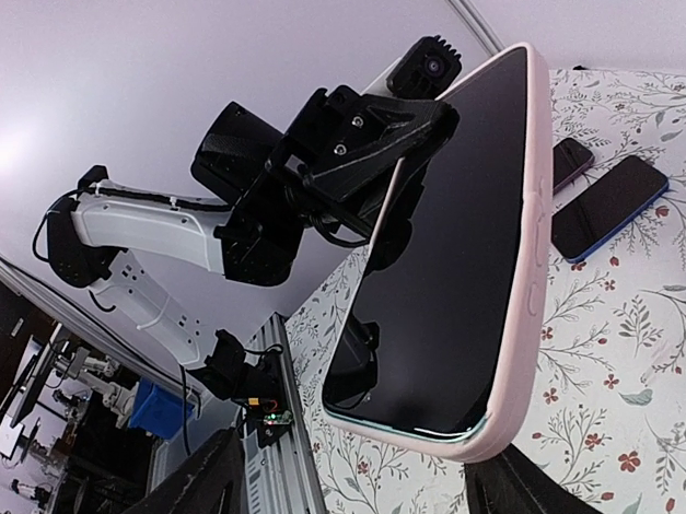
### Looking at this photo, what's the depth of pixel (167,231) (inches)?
Looks like 12.9 in.

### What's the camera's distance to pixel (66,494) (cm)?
Close to 195.0 cm.

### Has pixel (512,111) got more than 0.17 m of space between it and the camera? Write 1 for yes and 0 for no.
0

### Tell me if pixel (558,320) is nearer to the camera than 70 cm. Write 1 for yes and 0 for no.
1

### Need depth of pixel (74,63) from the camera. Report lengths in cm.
Around 48.4 cm.

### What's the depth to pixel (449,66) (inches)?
Around 8.9 in.

